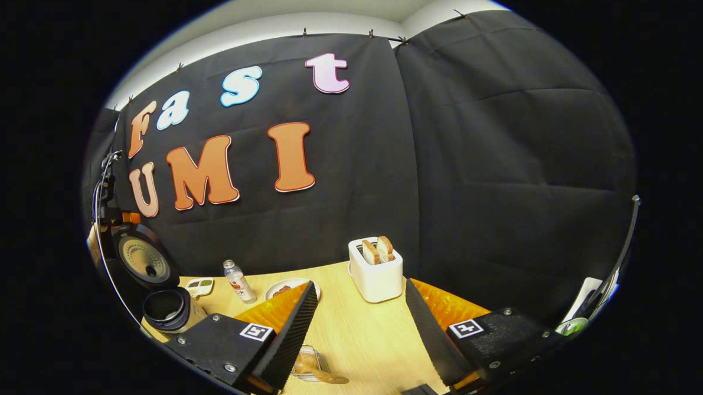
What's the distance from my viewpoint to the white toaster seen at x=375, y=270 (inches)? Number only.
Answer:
17.4
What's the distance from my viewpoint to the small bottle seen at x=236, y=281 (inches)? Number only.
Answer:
18.7
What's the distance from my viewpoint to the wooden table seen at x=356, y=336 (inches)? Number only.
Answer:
13.6
